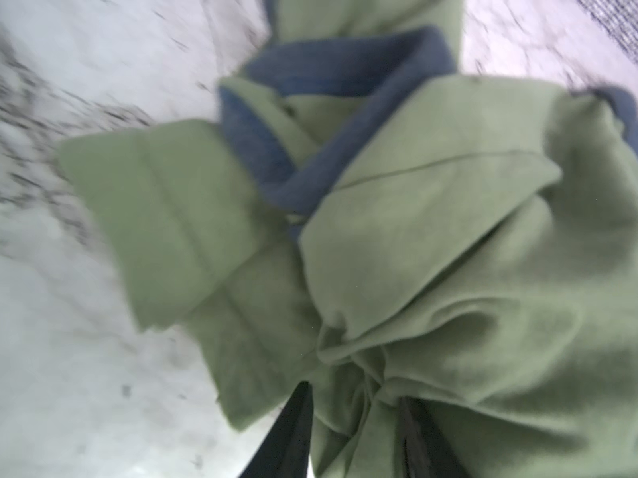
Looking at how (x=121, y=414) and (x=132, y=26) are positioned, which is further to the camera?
(x=132, y=26)

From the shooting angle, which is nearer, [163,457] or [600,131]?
[600,131]

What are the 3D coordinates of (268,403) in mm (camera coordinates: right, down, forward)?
(-20, 62, 110)

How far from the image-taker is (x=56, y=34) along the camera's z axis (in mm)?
136

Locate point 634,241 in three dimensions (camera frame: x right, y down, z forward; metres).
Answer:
(0.077, 0.000, 0.056)

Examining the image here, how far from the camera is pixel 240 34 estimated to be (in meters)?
0.153

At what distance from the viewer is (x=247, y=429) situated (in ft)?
0.402

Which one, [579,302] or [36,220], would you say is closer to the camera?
[579,302]

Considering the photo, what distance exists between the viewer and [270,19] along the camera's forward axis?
15.8 cm

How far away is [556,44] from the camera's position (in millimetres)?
215

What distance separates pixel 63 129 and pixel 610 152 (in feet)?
0.651

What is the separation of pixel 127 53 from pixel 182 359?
0.135 m

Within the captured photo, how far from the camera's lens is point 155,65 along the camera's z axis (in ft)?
0.466

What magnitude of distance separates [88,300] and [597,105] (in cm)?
19.1

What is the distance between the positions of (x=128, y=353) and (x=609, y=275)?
0.164 meters

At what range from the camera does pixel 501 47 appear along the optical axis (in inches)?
7.78

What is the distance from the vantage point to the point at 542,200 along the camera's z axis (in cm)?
6.1
